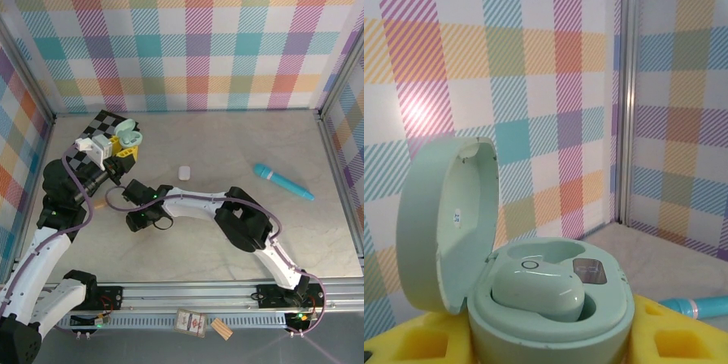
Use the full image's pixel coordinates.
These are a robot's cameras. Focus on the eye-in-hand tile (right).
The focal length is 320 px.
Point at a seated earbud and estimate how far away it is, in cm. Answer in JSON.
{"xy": [538, 294], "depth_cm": 6.7}
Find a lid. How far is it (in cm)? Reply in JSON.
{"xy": [449, 223], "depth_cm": 8.6}
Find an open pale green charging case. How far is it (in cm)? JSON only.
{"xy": [553, 329], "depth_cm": 6.0}
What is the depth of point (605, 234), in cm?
90.0
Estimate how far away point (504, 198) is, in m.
0.697
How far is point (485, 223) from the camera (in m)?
0.107
